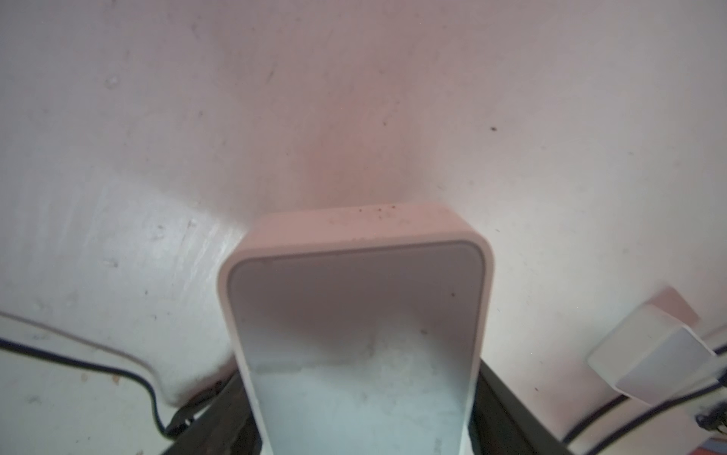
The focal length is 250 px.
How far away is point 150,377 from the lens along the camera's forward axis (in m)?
0.129

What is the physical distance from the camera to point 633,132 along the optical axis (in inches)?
5.22

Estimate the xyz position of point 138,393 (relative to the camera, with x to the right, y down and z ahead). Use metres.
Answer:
(-0.118, 0.083, 0.132)

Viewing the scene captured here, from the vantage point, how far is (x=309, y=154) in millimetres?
101

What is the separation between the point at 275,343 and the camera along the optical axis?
0.224ft

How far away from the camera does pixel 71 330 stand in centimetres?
11.0

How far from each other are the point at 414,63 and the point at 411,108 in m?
0.015

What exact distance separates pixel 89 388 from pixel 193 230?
100 millimetres

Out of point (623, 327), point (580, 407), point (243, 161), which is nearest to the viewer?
point (243, 161)

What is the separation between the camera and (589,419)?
10.77 inches

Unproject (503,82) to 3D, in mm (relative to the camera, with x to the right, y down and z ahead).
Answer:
(58, -56, 107)

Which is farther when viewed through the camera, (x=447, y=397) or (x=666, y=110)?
(x=666, y=110)

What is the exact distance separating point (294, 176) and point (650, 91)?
0.577 feet

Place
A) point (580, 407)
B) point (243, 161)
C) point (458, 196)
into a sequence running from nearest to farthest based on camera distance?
point (243, 161)
point (458, 196)
point (580, 407)

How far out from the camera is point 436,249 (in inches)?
2.48

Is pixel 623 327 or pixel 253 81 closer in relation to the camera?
pixel 253 81

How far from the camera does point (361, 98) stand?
9.7 centimetres

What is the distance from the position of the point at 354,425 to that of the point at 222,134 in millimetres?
103

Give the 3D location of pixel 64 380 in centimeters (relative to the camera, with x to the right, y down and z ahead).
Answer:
(-14.1, 6.9, 11.9)

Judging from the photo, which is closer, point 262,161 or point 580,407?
point 262,161

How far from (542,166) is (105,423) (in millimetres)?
260

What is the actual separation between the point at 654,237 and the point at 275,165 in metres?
0.245

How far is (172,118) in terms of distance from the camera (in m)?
0.087
